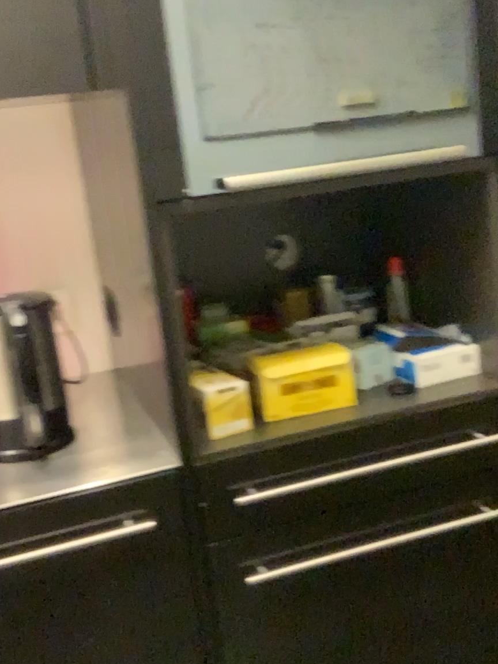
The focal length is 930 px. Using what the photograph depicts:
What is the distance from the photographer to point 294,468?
1399 millimetres

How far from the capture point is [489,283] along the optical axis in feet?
5.06

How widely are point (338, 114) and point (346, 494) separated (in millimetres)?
577

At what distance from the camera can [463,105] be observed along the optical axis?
4.47 feet

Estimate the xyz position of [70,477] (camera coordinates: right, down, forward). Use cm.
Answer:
(-26, 21, 134)

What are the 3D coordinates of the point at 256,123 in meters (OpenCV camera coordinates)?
(0.01, -0.30, 1.30)

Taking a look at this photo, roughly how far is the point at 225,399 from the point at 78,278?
1.87 ft

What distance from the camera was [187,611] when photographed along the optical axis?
1399mm

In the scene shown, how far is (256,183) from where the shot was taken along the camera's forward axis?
1291 mm

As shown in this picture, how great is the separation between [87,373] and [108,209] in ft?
1.15

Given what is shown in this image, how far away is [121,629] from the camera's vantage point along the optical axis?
1.37 metres

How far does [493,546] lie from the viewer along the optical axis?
155cm

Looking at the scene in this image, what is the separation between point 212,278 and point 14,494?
703 mm

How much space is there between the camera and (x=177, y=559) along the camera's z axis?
1.38m

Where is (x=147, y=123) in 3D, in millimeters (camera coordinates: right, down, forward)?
(-140, -289, 1278)

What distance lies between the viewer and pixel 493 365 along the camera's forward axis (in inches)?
61.0

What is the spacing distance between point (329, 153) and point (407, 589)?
72cm
